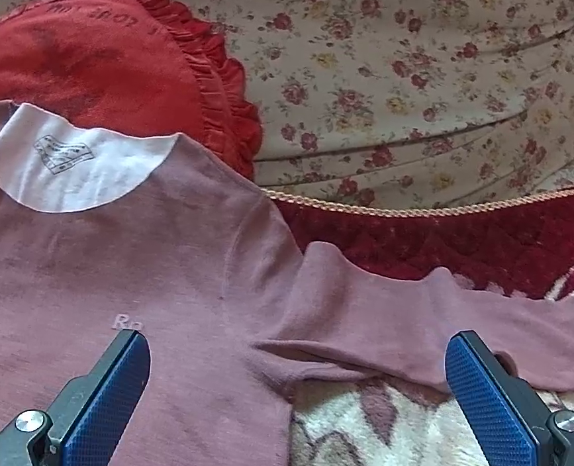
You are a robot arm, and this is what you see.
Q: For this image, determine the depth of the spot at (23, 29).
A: approximately 31.6 centimetres
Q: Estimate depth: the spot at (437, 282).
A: approximately 32.3 centimetres
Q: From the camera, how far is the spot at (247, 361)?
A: approximately 23.2 centimetres
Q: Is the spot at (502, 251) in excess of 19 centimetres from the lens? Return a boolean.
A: true
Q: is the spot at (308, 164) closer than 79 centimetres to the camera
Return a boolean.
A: true
